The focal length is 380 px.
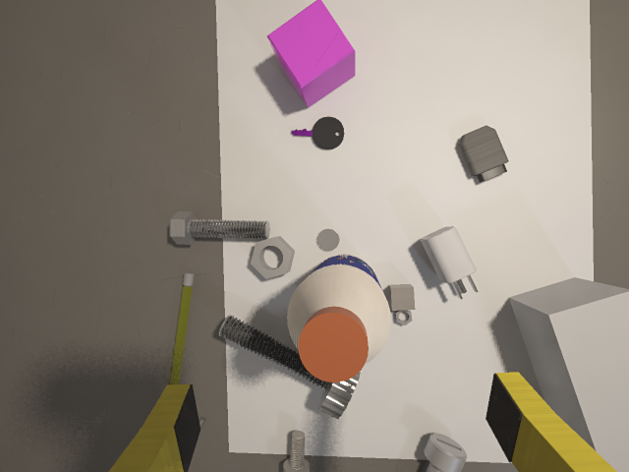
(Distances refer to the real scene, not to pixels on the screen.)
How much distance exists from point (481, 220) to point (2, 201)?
0.441 meters

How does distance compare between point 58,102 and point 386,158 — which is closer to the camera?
point 386,158

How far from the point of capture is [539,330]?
0.275 metres

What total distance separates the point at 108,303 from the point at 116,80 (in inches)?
8.13

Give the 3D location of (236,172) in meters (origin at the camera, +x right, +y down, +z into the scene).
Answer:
(-0.070, -0.057, 0.338)

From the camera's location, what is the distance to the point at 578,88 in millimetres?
306

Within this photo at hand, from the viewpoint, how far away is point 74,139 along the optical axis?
1.161ft

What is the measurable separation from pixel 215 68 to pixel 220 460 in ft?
1.161

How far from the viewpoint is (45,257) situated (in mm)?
359

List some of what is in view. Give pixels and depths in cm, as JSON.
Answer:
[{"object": "nut", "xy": [405, 321], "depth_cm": 32.0}, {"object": "charger", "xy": [449, 258], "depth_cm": 28.6}, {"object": "bottle", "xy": [339, 328], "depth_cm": 16.1}, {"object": "bolt", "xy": [291, 360], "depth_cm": 30.4}, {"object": "cube", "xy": [401, 297], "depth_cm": 30.6}, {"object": "coin", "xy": [328, 239], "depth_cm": 32.8}]

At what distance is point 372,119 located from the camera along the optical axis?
32.4 cm

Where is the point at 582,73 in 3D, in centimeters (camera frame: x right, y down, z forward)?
(21.6, -13.1, 30.5)

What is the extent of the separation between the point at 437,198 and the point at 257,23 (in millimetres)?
220

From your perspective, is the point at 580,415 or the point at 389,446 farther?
the point at 389,446

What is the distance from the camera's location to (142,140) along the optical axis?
1.137 ft

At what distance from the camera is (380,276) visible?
0.326 meters

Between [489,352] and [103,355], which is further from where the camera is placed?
[103,355]

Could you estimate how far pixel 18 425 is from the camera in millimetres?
365
